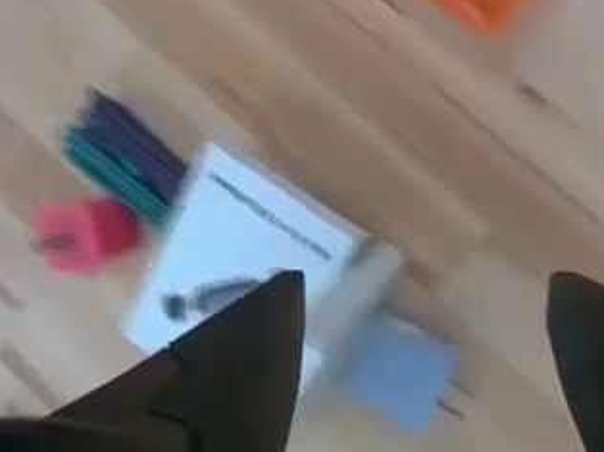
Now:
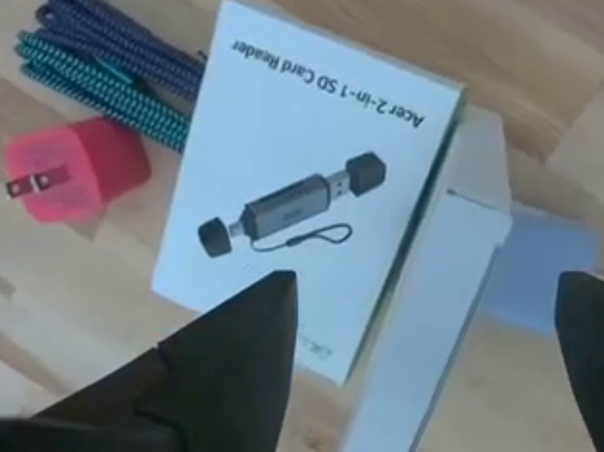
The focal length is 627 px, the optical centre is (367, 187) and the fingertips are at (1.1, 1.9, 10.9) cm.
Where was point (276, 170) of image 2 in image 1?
[225, 265]
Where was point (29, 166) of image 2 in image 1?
[51, 227]
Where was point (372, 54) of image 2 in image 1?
[304, 203]
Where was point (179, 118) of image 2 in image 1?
[165, 207]
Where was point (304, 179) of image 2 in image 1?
[244, 279]
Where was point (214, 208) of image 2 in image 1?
[177, 285]
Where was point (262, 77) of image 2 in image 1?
[226, 202]
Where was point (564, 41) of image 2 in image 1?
[458, 208]
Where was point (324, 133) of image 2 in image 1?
[261, 250]
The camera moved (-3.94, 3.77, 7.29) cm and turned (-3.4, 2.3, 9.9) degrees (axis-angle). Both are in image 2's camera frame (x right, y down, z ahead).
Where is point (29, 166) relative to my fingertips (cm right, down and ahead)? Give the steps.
Match in image 1: (51, 227)
Lens distortion: small
With the camera's turn undone = (51, 227) rotated by (3.4, -2.3, -9.9) degrees = (29, 247)
Shift in y = 247 - 166 = 81 px
Pixels from centre = 247 - 187 = 60 px
Depth = (focal length × move down - pixels from centre × move ahead) / shift = (627 × 3.77 - 60 × 7.29) / 81 = (2363.79 - 437.4) / 81 = 1926.39 / 81 = 23.8 cm
Right of the camera = (x - centre x) × depth / focal length = (29 - 367) × 23.8 / 627 = -12.8 cm
Down from the camera = (y - centre y) × depth / focal length = (166 - 187) × 23.8 / 627 = -0.8 cm
Offset = (right, down, depth) - fingertips = (-12.8, -0.8, 23.8) - (1.1, 1.9, 10.9) = (-13.9, -2.7, 12.9) cm
Would closing now pinch that exact spot? no
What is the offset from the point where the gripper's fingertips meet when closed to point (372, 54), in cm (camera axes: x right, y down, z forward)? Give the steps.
Match in image 1: (304, 203)
Lens distortion: small
With the camera's turn undone = (304, 203) rotated by (3.4, -2.3, -9.9) degrees = (279, 179)
Shift in y = 179 - 54 = 125 px
Pixels from centre = 179 - 187 = -8 px
Depth = (focal length × move down - pixels from centre × move ahead) / shift = (627 × 3.77 - (-8) × 7.29) / 125 = (2363.79 - (-58.32)) / 125 = 2422.11 / 125 = 19.4 cm
Right of the camera = (x - centre x) × depth / focal length = (372 - 367) × 19.4 / 627 = 0.2 cm
Down from the camera = (y - centre y) × depth / focal length = (54 - 187) × 19.4 / 627 = -4.1 cm
Offset = (right, down, depth) - fingertips = (0.2, -4.1, 19.4) - (1.1, 1.9, 10.9) = (-0.9, -6.0, 8.5) cm
Would closing now pinch that exact spot? no
